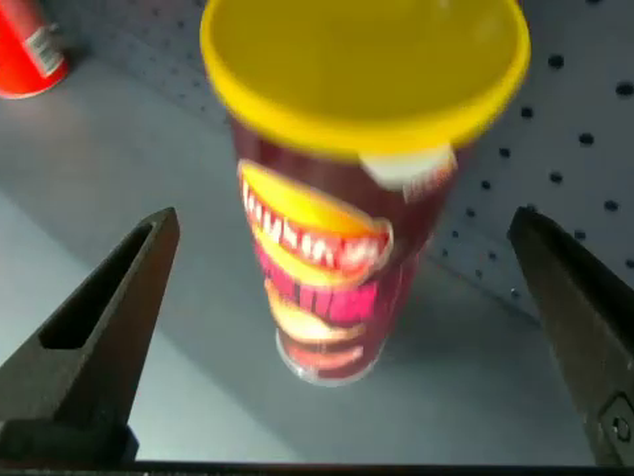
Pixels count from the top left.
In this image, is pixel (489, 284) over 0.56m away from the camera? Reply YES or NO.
NO
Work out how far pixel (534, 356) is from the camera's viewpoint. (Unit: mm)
269mm, roughly.
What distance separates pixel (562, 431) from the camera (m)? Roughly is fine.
The camera is 0.25m from pixel (562, 431).
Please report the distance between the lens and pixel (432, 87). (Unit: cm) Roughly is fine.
9cm or so.
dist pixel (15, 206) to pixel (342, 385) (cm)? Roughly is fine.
The distance is about 26cm.
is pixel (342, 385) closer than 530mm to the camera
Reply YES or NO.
YES
